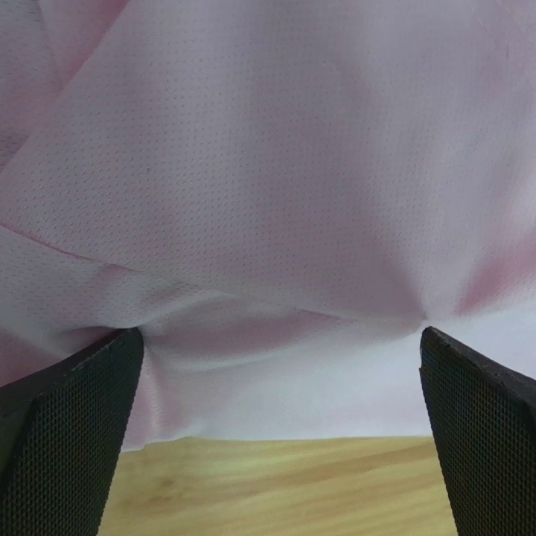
camera range to the pink cloth at (336,190): 14.2 cm
end effector lateral offset to the pink cloth at (336,190): Right: 1.6 cm
